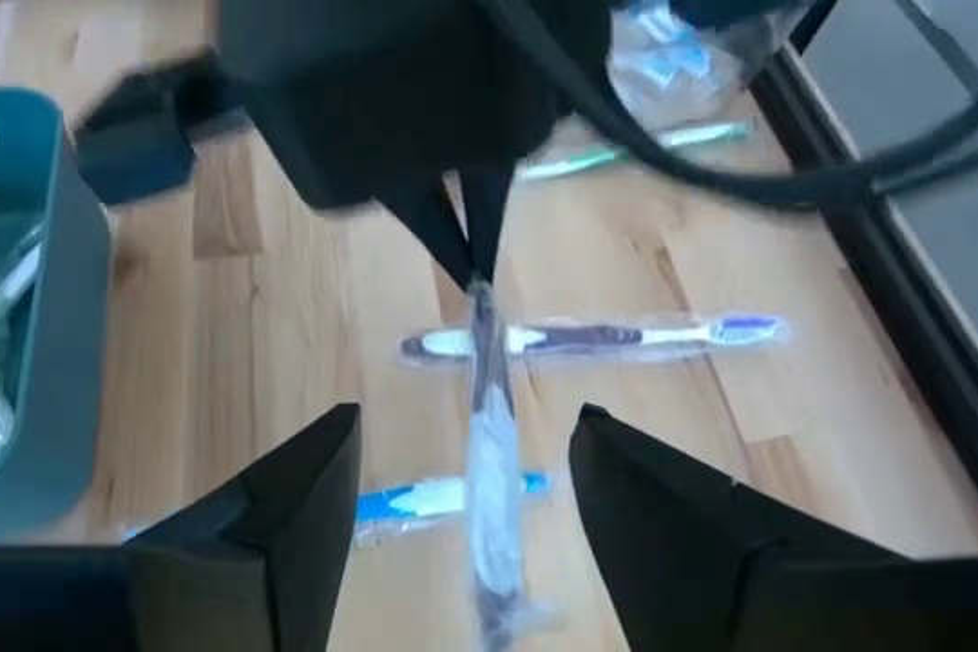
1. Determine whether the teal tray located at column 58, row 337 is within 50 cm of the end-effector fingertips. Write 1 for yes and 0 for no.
1
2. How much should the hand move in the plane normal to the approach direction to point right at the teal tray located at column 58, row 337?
Left 15.8 cm; down 3.4 cm.
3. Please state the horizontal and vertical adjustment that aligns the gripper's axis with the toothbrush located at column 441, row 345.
Right 0.4 cm; down 5.8 cm.
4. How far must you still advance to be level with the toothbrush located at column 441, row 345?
Approximately 18.2 cm.
